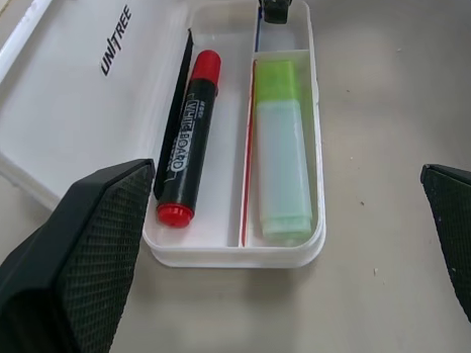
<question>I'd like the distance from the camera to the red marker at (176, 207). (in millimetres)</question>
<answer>186</answer>
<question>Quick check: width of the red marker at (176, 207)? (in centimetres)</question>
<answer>1.6</answer>
